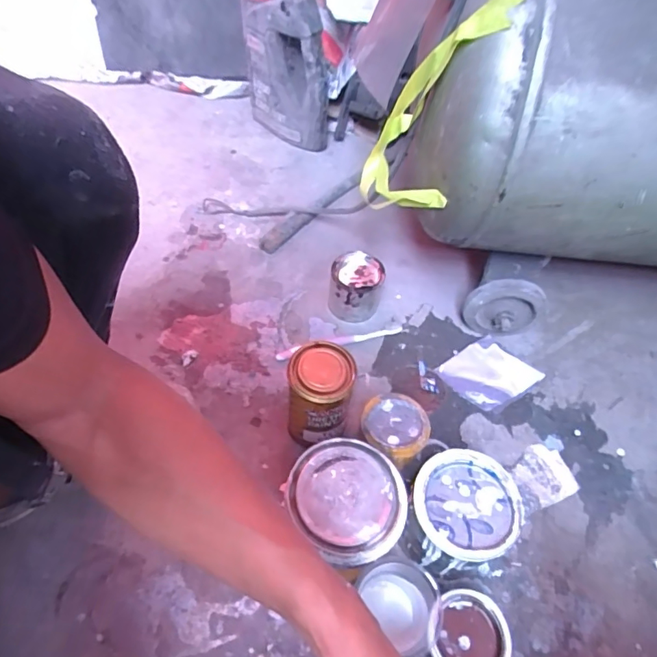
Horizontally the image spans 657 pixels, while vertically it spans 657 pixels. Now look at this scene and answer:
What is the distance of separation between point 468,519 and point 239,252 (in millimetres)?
522

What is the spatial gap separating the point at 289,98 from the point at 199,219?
29.3cm

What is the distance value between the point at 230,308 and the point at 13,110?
18.86 inches

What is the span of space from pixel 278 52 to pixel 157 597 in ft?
2.77

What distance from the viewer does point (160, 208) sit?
2.727ft

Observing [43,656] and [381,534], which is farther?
[43,656]

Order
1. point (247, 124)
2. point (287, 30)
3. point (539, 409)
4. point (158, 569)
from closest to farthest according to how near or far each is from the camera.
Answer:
point (158, 569), point (539, 409), point (287, 30), point (247, 124)

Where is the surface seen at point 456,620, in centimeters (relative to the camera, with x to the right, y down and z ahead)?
(11.6, 26.5, 43.6)

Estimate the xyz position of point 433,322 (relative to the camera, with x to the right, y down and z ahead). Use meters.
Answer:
(0.156, -0.008, 0.719)

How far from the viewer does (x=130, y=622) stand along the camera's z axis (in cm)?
47.7

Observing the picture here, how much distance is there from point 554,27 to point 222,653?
0.62 m

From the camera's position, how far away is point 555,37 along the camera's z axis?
14.50 inches

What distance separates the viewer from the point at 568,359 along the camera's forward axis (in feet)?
2.26

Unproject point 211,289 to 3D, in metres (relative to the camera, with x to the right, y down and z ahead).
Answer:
(-0.176, -0.059, 0.730)

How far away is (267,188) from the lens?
0.89 meters

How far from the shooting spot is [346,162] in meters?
0.95

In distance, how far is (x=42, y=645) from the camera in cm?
46.2

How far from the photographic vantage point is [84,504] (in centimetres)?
53.2

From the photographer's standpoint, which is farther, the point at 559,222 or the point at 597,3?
the point at 559,222

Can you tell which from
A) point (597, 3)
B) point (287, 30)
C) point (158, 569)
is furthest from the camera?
point (287, 30)

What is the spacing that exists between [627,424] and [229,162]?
0.79 m

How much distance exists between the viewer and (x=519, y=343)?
0.70 m

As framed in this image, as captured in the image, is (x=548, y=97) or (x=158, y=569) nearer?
(x=548, y=97)
